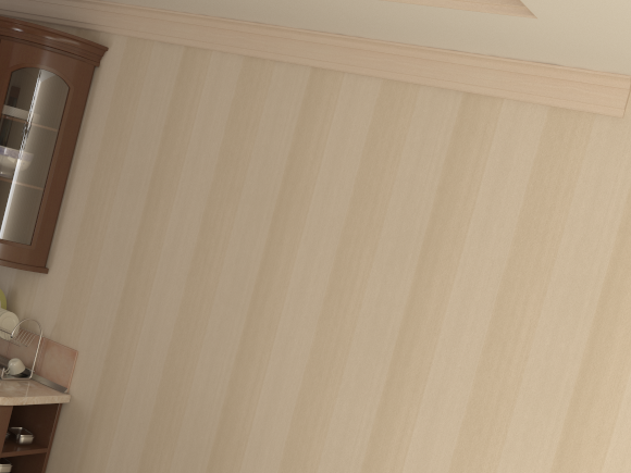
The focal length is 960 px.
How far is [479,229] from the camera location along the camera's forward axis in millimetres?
3261

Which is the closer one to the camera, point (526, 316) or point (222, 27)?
point (526, 316)

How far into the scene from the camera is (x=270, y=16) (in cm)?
357

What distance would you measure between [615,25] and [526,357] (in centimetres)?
112

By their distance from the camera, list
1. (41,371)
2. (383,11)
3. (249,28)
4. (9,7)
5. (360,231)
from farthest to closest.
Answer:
(9,7) > (41,371) > (249,28) > (360,231) > (383,11)

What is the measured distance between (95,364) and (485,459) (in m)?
1.72

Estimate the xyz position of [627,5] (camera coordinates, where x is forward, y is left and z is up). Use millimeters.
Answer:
(2326, -736, 545)

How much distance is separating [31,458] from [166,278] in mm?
1028

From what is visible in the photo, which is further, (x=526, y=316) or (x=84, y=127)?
(x=84, y=127)

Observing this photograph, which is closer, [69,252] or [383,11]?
[383,11]

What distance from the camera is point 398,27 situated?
320 centimetres

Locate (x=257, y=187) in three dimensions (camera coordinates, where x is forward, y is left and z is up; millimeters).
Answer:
(3715, 225, 188)

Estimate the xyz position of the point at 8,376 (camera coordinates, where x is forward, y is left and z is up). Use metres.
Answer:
(4.06, 1.31, -0.60)

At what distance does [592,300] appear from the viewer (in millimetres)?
3055

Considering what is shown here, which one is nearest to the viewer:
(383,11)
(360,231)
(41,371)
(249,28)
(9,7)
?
(383,11)

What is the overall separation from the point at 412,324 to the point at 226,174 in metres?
0.99

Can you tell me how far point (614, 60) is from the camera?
2.89 meters

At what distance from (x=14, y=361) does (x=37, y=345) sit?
13 centimetres

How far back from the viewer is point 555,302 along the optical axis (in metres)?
3.11

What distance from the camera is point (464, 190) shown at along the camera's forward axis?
130 inches

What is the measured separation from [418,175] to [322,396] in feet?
2.83

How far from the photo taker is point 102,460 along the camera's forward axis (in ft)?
12.9

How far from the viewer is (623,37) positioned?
2613 millimetres
